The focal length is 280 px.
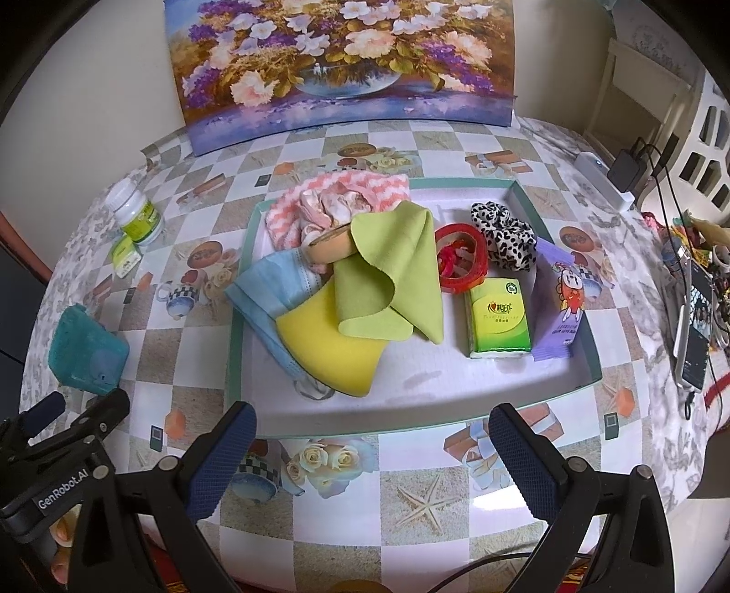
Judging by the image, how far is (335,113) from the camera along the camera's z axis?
0.366 meters

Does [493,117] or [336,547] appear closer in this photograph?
[336,547]

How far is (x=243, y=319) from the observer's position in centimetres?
22.2

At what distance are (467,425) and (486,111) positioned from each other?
477 mm

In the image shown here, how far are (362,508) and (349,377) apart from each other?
101 mm

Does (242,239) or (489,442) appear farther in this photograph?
(242,239)

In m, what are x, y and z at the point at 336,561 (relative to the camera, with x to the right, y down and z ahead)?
(-0.026, 0.181, 0.152)

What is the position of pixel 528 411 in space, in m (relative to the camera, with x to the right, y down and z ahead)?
(0.127, 0.072, 0.191)

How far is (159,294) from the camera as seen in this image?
0.266m

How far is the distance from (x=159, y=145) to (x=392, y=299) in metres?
0.651

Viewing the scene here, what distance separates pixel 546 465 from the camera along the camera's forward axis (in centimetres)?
6.2

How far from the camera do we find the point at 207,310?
25.1 centimetres

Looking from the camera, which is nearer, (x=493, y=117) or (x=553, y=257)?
(x=553, y=257)

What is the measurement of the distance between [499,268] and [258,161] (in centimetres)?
36.7

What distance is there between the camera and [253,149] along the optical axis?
14.61 inches

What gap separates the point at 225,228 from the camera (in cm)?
29.6

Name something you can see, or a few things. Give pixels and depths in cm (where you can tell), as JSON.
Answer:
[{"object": "round tan disc", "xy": [329, 249], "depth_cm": 16.0}, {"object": "flower painting", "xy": [347, 64]}]

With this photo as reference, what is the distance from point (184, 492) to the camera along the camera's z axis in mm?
54
